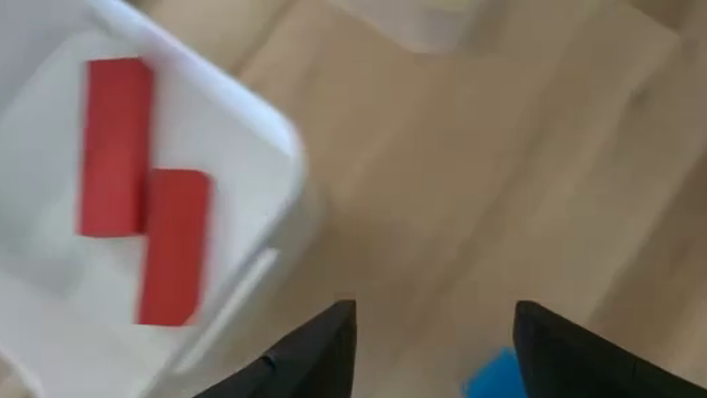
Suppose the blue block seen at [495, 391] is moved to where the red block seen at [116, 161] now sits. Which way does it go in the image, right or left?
Left.
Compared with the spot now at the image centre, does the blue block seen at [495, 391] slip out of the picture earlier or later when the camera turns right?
Later.
